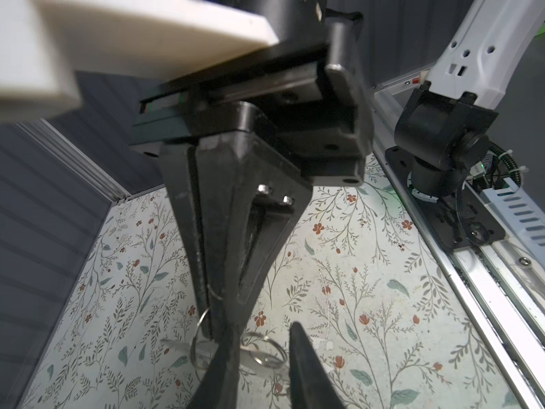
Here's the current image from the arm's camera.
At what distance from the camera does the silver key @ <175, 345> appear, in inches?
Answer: Depth: 14.0 in.
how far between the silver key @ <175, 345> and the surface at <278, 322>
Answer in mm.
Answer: Roughly 171 mm.
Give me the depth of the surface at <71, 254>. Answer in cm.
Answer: It's 56.0 cm away.
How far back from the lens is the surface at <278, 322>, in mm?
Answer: 328 mm.
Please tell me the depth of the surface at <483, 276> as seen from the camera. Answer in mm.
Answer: I'd estimate 286 mm.
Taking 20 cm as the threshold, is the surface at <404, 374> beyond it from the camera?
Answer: yes
